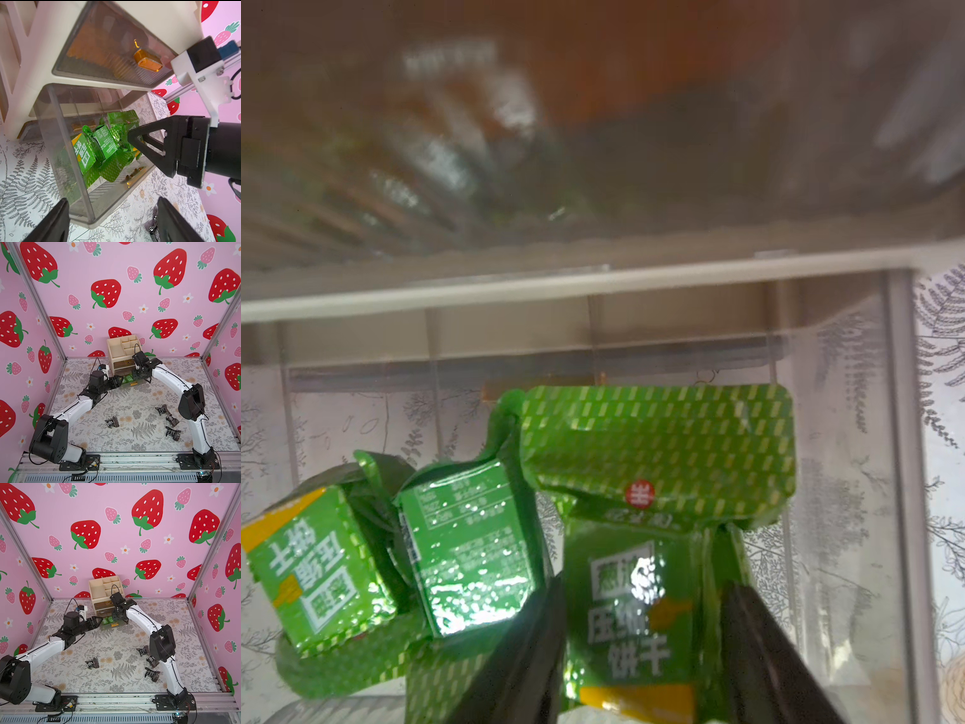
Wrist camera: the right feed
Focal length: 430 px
Q: how much the gripper must go left-right, up-down and front-back for touching the green packet at pixel (632, 645)? Use a full sentence.
A: Relative to the gripper's fingertips, the green packet at pixel (632, 645) is positioned 0.1 inches left, 0.0 inches down and 0.2 inches back.
